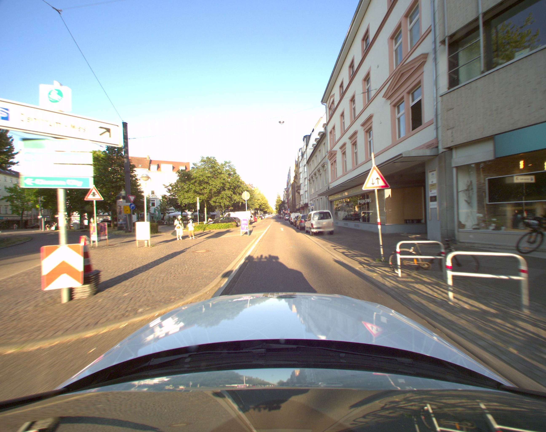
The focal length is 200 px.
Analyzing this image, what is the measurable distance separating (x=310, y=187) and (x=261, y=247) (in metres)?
31.8

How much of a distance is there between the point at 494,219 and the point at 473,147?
2510 mm

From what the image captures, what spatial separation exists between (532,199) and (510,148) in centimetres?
163

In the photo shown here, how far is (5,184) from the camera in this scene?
67430mm

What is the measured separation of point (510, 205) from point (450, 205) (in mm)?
1553

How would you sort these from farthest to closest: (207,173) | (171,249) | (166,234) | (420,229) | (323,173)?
1. (323,173)
2. (207,173)
3. (166,234)
4. (420,229)
5. (171,249)

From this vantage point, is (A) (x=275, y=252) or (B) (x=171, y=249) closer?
(A) (x=275, y=252)

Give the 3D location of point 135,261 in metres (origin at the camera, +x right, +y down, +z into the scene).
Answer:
(-4.91, 1.61, 7.08)

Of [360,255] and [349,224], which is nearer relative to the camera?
[360,255]

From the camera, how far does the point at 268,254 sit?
26.7 feet

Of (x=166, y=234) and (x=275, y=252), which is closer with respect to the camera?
(x=275, y=252)

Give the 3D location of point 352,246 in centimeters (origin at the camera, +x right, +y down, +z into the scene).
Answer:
(344, 142, 924)

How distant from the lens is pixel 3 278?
5552 millimetres

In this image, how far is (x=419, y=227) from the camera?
12.1 m

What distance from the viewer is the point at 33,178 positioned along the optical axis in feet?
12.0

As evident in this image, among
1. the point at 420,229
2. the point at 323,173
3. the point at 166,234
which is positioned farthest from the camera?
the point at 323,173

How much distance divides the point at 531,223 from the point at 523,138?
2.49 metres

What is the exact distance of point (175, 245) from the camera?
11.1 metres

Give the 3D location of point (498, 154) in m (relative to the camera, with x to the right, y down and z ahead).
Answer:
(6.87, -1.83, 6.34)

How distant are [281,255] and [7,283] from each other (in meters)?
7.28

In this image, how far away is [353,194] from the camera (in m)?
17.5

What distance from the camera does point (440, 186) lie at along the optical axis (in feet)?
27.4

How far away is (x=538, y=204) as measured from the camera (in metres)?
6.05
